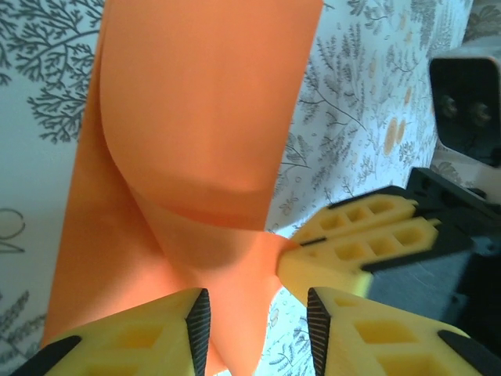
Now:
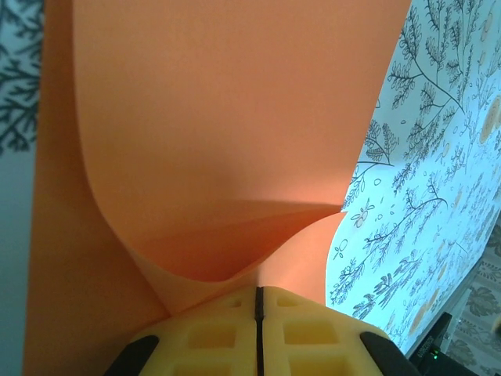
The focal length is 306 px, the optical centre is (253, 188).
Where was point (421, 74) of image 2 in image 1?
[324, 100]
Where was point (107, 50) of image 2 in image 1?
[115, 85]
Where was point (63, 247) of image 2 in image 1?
[83, 205]
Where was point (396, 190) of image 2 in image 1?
[315, 188]
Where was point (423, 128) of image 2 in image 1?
[332, 140]
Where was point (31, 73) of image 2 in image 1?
[75, 97]
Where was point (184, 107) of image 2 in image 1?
[158, 119]
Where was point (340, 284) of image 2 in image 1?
hidden
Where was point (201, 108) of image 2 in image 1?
[168, 120]
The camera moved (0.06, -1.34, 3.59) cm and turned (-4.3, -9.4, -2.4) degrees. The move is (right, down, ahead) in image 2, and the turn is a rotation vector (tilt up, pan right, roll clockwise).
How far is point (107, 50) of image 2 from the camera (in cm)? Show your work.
In image 1: (115, 85)
Lens distortion: small
With the camera's turn undone = (115, 85) rotated by (4.3, 9.4, 2.4) degrees = (173, 61)
Disparity in x = 173 - 107 = 66 px
Pixels from centre = 173 - 253 = -80 px
Depth = (focal length × move right - pixels from centre × move ahead) / disparity = (306 × 0.06 - (-80) × 3.59) / 66 = (18.36 - (-287.2)) / 66 = 305.56 / 66 = 4.6 cm
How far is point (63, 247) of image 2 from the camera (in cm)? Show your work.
In image 1: (83, 205)
Lens distortion: small
With the camera's turn undone = (83, 205) rotated by (4.3, 9.4, 2.4) degrees = (144, 176)
Disparity in x = 144 - 63 = 81 px
Pixels from centre = 144 - 253 = -109 px
Depth = (focal length × move right - pixels from centre × move ahead) / disparity = (306 × 0.06 - (-109) × 3.59) / 81 = (18.36 - (-391.31)) / 81 = 409.67 / 81 = 5.1 cm
